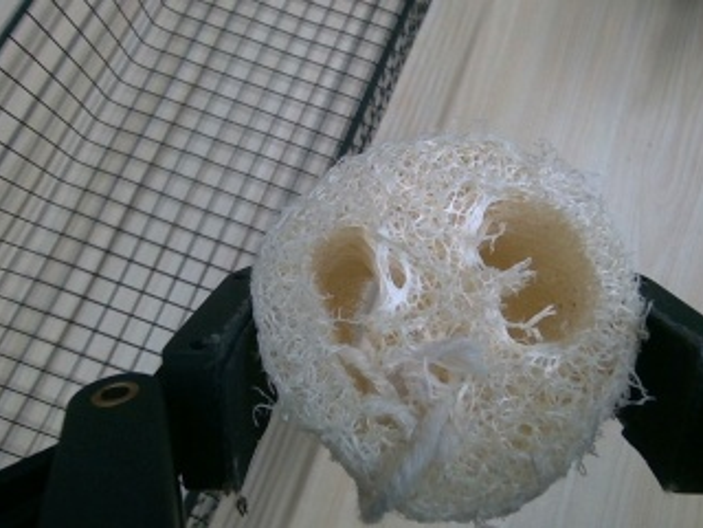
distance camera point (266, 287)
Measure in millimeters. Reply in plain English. From the viewpoint of this photo, point (266, 287) is 63 millimetres away.
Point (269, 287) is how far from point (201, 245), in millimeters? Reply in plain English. Between point (201, 245) and point (269, 287), the distance is 211 millimetres.
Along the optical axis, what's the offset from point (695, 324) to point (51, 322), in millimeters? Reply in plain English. Point (51, 322) is farther from the camera than point (695, 324) by 187 millimetres.
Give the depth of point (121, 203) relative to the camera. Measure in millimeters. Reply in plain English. The depth of point (121, 203) is 267 millimetres.
